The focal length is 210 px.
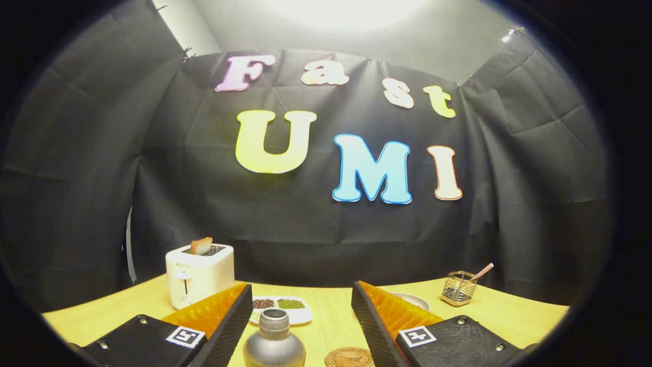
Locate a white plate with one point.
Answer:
[283, 308]

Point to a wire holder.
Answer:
(458, 288)

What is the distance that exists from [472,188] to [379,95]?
0.708 metres

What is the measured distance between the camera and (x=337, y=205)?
733 mm

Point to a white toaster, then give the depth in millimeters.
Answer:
(199, 274), 315 millimeters

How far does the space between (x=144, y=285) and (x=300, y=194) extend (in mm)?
632

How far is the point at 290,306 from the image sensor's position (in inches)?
14.70

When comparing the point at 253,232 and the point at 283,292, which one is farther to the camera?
the point at 253,232

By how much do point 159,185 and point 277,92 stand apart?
669 mm

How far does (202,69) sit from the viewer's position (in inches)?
31.42

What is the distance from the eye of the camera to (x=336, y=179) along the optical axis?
75.5 centimetres

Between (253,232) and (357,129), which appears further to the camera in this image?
(357,129)

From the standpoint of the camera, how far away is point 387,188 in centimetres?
78.7

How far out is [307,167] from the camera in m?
0.746

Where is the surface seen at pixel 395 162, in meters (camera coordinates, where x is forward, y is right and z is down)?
(0.824, 0.287, -0.101)

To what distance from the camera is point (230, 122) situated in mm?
742

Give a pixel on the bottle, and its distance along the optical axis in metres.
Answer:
[274, 356], 0.131 metres

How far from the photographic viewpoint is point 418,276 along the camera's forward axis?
0.729 meters

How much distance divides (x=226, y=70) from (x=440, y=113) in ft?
3.748

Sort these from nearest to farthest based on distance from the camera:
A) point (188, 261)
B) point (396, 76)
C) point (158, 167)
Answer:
point (188, 261)
point (158, 167)
point (396, 76)

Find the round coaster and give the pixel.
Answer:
(349, 360)

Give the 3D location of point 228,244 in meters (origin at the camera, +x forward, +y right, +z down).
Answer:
(0.636, -0.337, 0.240)
